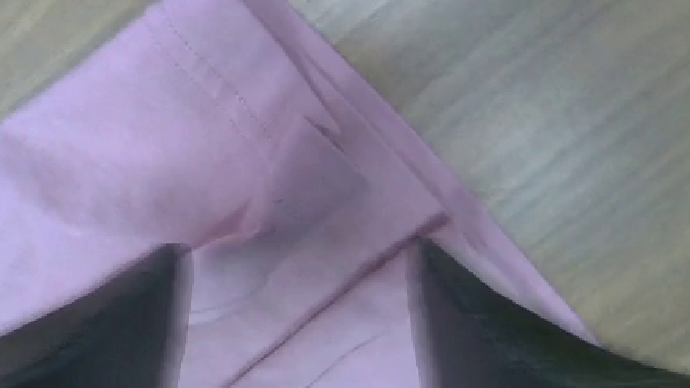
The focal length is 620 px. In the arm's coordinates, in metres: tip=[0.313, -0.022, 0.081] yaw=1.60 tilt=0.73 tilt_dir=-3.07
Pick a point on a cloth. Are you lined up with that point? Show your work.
Cloth: at (216, 132)
Spot straight below the gripper: (310, 211)
Offset right in the picture: about -0.030 m
Offset up in the picture: about 0.027 m
Picture right, in the arm's axes = (cos(yaw), sin(yaw)) = (cos(1.60), sin(1.60)) = (-0.029, 1.000)
Picture up, in the arm's axes = (-sin(yaw), cos(yaw)) = (-1.000, -0.029)
Move = offset right * picture right + offset up * picture up = -0.030 * (-0.029, 1.000) + 0.027 * (-1.000, -0.029) = (-0.026, -0.031) m
Goal = tip + move = (0.313, -0.022) + (-0.026, -0.031) = (0.287, -0.053) m
Distance to move = sqrt((-0.026)^2 + (-0.031)^2) = 0.040 m
Lined up (within 0.02 m)? 0.040 >= 0.02, so no
